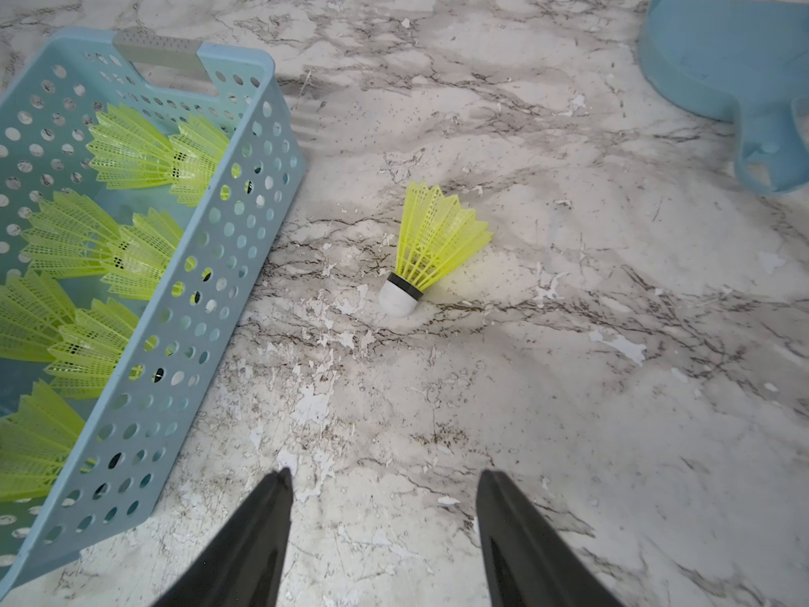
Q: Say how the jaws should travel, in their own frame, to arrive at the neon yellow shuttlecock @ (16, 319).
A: 244 mm left, 25 mm down, 135 mm forward
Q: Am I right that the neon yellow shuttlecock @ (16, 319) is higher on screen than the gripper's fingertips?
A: yes
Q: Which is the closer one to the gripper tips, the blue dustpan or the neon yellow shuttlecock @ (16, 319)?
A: closer: the neon yellow shuttlecock
